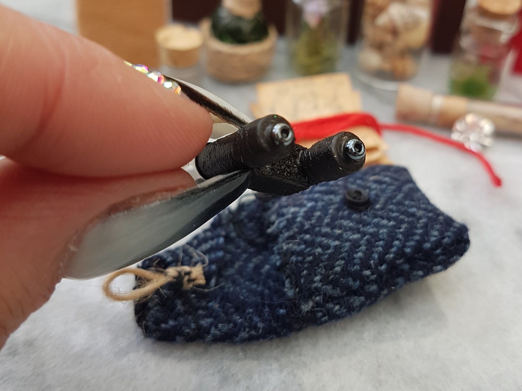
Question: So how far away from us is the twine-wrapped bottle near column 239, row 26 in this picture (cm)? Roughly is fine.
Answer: Looks like 18 centimeters.

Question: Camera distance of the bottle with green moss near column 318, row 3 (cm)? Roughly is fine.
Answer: Around 18 centimeters.

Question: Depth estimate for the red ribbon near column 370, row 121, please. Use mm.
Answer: It's roughly 165 millimeters from the lens.

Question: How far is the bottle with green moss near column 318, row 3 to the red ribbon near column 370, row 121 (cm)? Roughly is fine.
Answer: I get 3 centimeters.

